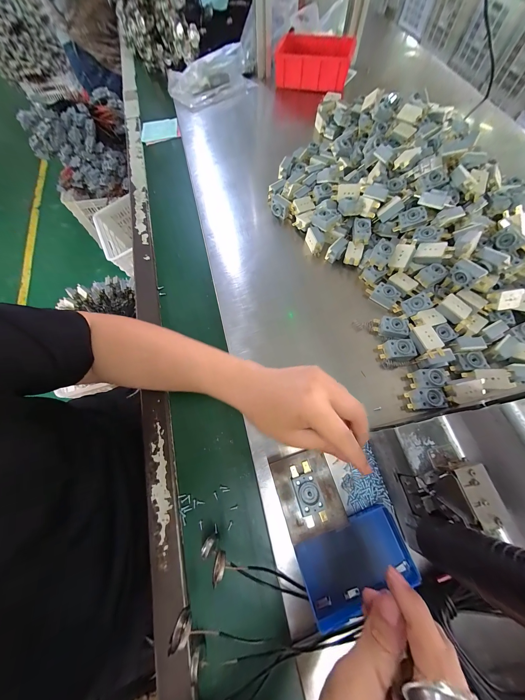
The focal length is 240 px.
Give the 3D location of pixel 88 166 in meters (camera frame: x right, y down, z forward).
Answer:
(-0.787, -0.833, 1.068)

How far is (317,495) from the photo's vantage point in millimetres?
247

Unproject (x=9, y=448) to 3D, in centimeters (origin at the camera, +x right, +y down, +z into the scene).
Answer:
(-24.3, 9.5, 22.6)

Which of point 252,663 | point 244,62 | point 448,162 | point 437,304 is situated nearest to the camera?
point 252,663

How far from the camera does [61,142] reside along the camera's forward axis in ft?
3.198

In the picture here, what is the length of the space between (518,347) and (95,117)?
164.1 centimetres

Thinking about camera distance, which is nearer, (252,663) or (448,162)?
(252,663)

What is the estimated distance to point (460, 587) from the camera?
230mm

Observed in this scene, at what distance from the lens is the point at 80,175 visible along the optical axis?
110.6 cm

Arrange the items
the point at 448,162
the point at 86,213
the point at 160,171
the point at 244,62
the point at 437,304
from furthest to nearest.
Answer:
the point at 86,213, the point at 244,62, the point at 160,171, the point at 448,162, the point at 437,304

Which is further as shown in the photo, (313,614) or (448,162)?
(448,162)

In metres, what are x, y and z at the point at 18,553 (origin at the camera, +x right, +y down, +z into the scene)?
(-0.214, 0.179, 0.207)

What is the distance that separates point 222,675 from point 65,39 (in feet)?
6.688

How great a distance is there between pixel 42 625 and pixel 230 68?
118.6cm

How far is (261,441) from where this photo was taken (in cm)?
30.0

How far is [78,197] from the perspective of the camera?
4.008ft

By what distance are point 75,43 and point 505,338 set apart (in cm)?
195.9

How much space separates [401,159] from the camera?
401 mm

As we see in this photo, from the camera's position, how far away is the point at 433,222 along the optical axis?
373 millimetres

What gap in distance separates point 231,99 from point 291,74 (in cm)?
17.6

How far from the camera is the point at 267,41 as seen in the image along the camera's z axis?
2.139ft

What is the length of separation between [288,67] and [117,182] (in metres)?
0.938

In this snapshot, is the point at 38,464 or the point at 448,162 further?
the point at 448,162
